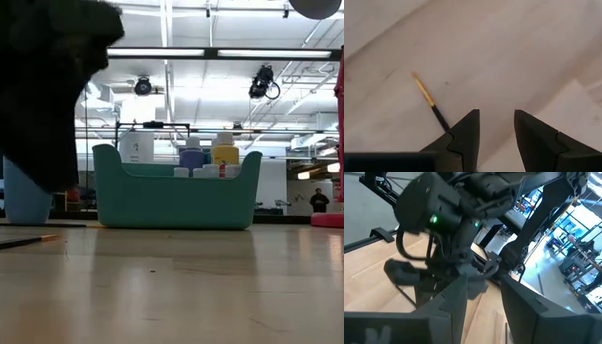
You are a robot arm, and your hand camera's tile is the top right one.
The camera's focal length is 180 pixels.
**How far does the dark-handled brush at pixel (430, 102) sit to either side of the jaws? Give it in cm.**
Left 5.3cm.

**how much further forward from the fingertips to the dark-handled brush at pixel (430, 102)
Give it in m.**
~0.039m.

